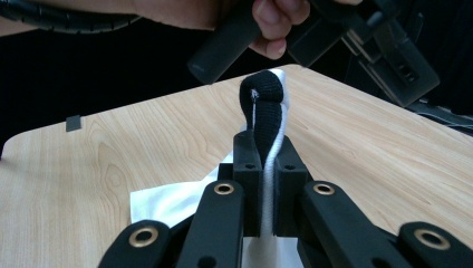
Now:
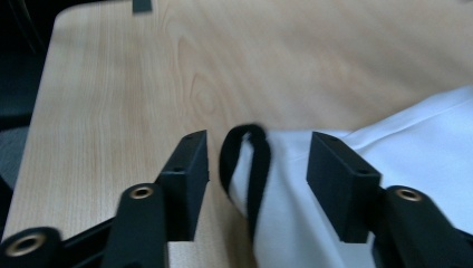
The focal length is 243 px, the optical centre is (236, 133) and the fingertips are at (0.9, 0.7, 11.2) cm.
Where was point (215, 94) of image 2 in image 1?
[122, 174]
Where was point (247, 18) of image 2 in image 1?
[146, 122]
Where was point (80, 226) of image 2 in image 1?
out of view
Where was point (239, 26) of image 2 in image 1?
[141, 128]
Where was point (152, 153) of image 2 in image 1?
[77, 216]
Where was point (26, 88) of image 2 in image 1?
out of view
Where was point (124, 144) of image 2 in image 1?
[58, 215]
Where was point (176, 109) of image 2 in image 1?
[95, 187]
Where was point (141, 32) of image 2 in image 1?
[72, 143]
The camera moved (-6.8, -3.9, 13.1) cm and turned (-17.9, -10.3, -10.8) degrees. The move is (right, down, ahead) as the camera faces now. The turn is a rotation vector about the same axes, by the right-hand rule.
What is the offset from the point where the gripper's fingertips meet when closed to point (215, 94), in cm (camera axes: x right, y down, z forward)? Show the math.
Same point in image 1: (122, 174)
Lens distortion: small
With the camera's turn undone = (122, 174) rotated by (17.9, 10.3, 10.8) degrees = (173, 81)
Disparity in x = 173 - 215 = -42 px
Pixels from centre = 173 - 236 = -63 px
Depth = (focal length * move right - pixels from centre * move ahead) / disparity = (243 * (-6.8) - (-63) * 13.1) / (-42) = (-1652.4 - (-825.3)) / (-42) = -827.1 / (-42) = 19.7 cm
Right of the camera = (x - centre x) * depth / focal length = (215 - 236) * 19.7 / 243 = -1.7 cm
Down from the camera = (y - centre y) * depth / focal length = (94 - 133) * 19.7 / 243 = -3.2 cm
From the fingertips = (right, down, depth) - fingertips = (-1.7, -3.2, 19.7) - (0.9, 0.7, 11.2) = (-2.6, -3.9, 8.5) cm
Between the fingers? no
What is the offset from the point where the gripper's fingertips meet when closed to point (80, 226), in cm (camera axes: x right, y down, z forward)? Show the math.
Same point in image 1: out of view, so can't triangulate
Estimated depth ~ 12.9 cm
Right of the camera = (x - centre x) * depth / focal length = (80 - 236) * 12.9 / 243 = -8.3 cm
Down from the camera = (y - centre y) * depth / focal length = (226 - 133) * 12.9 / 243 = 4.9 cm
From the fingertips = (right, down, depth) - fingertips = (-8.3, 4.9, 12.9) - (0.9, 0.7, 11.2) = (-9.2, 4.2, 1.7) cm
Between the fingers? no
